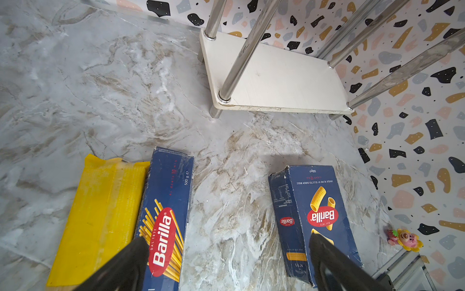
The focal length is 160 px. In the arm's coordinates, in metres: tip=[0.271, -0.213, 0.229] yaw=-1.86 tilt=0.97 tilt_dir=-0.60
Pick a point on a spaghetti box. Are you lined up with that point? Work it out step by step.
Spaghetti box: at (304, 187)
Spot straight below the gripper: (180, 237)
Gap right in the image ≈ 0.228 m
Gap up in the image ≈ 0.082 m
Image right, in the arm's axes = (cos(yaw), sin(yaw)) = (cos(-1.86), sin(-1.86)) = (-0.285, -0.958)
Image up, in the arm's axes = (-sin(yaw), cos(yaw)) = (0.958, -0.285)
Move = gap right × image right + gap up × image up = 0.228 × (-0.285, -0.958) + 0.082 × (0.958, -0.285) = (0.014, -0.242) m
New position = tip + move = (0.271, -0.213) + (0.014, -0.242) = (0.285, -0.455) m
Length of the move = √(0.014² + (-0.242)²) = 0.242 m
Lined up (within 0.02 m)? 0.242 ≥ 0.02, so no
